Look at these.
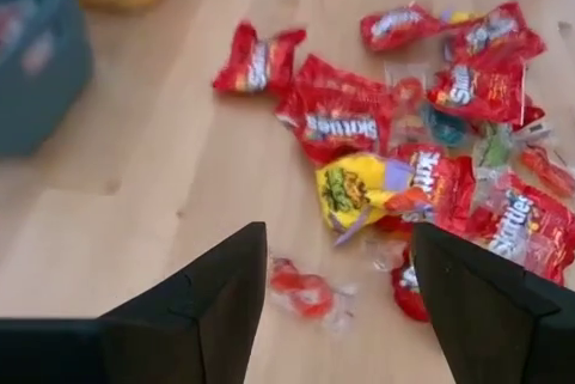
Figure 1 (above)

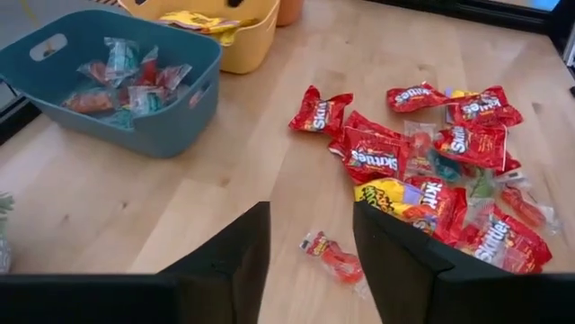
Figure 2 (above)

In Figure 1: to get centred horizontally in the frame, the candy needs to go left.
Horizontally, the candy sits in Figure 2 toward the right.
